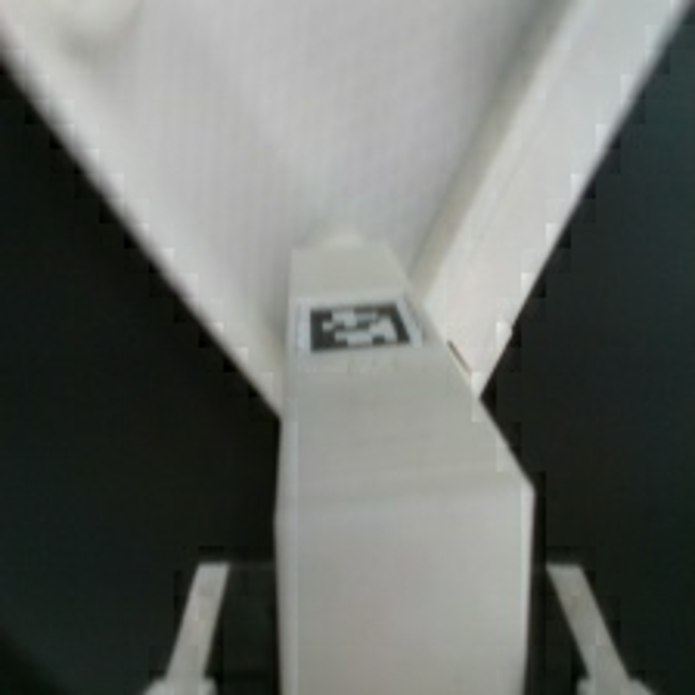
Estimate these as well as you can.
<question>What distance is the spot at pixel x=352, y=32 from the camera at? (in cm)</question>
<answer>about 17.3 cm</answer>
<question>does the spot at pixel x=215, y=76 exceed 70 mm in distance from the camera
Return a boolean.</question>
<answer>true</answer>
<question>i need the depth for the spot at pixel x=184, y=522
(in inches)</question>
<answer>about 7.4 in</answer>
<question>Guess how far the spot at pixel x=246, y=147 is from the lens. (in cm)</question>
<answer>about 17.3 cm</answer>
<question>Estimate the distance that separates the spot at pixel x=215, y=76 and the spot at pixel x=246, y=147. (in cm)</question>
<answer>about 1.6 cm</answer>
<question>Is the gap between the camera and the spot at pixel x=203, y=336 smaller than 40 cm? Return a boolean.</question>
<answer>true</answer>
